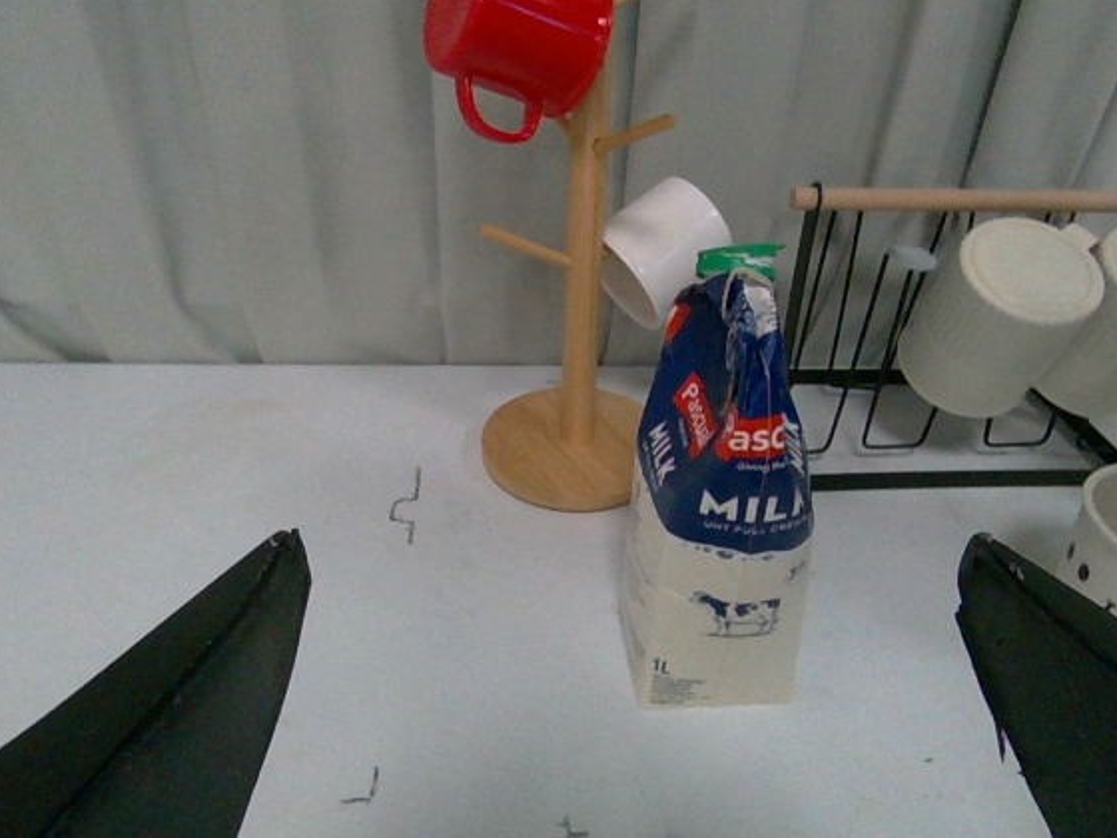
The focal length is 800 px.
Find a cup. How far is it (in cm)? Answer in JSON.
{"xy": [517, 24], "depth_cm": 35.9}
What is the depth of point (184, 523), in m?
0.48
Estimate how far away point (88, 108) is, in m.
0.49
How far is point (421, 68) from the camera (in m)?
0.49
